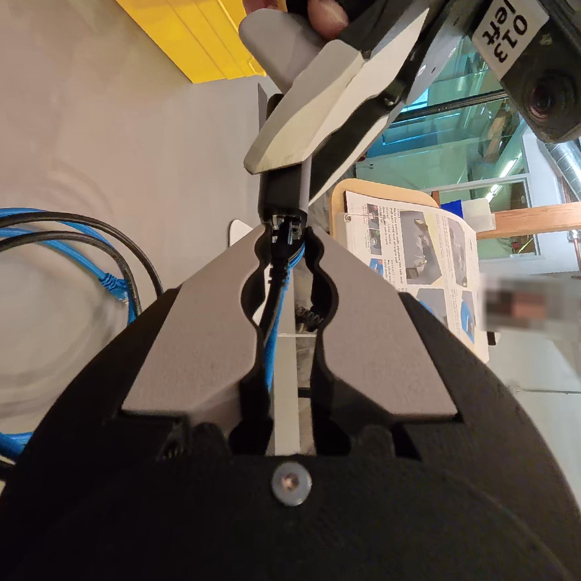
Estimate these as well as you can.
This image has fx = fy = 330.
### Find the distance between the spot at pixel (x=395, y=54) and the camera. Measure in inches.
4.8 inches

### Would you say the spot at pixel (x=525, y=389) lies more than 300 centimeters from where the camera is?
yes

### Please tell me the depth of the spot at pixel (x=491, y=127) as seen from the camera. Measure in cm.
464.4 centimeters

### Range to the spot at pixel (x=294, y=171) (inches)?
5.0 inches

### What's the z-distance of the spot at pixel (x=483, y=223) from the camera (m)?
1.608 meters

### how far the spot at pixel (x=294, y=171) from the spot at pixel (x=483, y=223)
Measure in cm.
179.4 centimeters

